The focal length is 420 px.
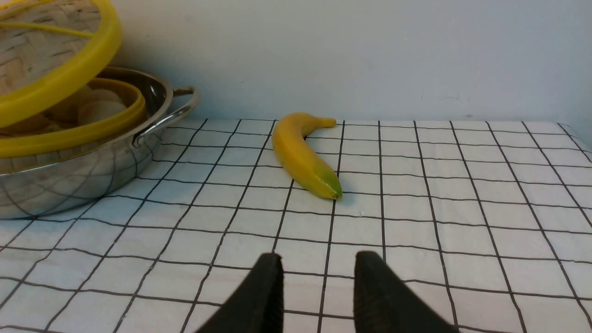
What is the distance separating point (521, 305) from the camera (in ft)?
1.04

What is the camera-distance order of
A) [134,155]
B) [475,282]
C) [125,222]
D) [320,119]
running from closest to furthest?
[475,282] < [125,222] < [134,155] < [320,119]

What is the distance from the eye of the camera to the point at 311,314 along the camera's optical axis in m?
0.31

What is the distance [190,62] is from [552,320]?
0.50m

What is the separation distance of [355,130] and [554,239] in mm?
275

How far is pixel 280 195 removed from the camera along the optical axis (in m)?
0.44

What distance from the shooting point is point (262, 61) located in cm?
56.1

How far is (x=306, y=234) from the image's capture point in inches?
15.36

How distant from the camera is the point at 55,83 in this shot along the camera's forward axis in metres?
0.37

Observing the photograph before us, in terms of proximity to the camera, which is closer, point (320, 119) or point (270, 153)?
point (270, 153)

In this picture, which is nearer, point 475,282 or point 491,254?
point 475,282

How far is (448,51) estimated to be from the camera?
53.8 cm

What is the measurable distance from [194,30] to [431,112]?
0.34 m

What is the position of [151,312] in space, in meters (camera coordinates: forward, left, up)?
(0.317, 0.115, -0.104)

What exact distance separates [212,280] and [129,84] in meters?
0.29

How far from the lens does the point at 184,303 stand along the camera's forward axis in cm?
32.4

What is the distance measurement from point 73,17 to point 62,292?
290 millimetres

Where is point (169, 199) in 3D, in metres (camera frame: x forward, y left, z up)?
(0.441, 0.142, -0.027)

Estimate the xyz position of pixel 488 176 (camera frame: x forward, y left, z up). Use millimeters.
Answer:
(469, -205, -3)

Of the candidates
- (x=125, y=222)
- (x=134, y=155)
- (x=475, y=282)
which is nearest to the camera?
(x=475, y=282)

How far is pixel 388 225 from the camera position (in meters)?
0.40

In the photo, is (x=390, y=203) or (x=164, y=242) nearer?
(x=164, y=242)

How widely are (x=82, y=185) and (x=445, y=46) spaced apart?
0.45 m
